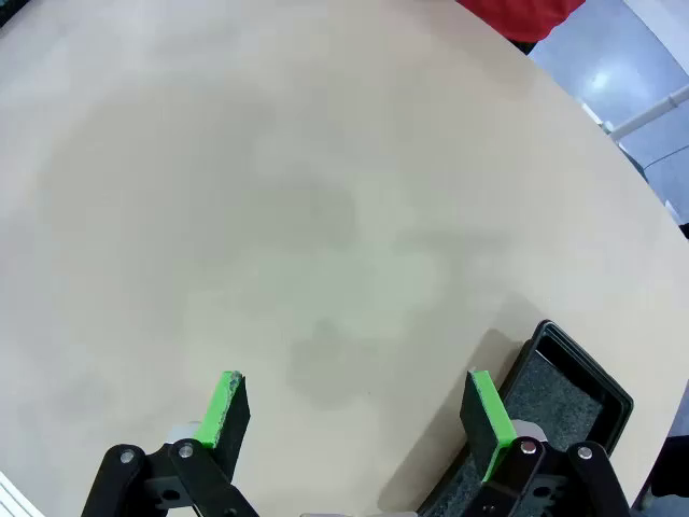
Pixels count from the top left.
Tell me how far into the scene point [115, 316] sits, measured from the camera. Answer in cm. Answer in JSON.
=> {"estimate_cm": 22.8}
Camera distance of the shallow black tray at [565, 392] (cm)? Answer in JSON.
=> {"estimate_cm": 26.0}
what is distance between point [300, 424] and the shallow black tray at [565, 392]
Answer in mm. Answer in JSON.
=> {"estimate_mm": 204}
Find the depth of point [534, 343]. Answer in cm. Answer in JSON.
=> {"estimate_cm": 24.4}
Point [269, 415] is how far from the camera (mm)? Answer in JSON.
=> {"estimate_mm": 236}
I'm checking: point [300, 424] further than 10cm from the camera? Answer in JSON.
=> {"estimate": true}
